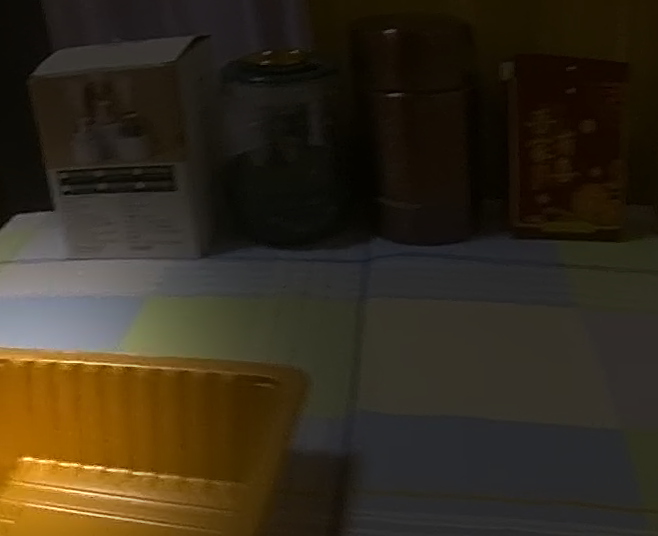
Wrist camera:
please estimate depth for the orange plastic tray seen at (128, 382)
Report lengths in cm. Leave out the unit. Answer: 40.2
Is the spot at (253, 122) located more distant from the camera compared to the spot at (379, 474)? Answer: Yes
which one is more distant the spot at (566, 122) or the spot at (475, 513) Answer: spot at (566, 122)
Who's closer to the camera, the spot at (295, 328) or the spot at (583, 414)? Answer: spot at (583, 414)
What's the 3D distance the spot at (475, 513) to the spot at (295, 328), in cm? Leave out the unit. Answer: 22.3
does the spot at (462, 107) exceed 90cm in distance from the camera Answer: No
